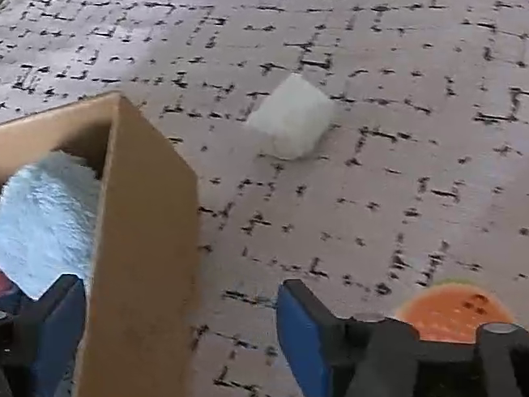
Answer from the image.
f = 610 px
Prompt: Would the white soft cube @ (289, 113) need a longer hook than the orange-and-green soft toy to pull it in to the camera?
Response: Yes

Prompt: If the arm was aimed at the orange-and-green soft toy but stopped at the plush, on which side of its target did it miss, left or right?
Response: Left

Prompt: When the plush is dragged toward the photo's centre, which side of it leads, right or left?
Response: Right

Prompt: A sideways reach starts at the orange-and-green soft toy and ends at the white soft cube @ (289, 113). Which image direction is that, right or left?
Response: Left

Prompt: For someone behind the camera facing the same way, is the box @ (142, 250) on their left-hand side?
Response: Yes

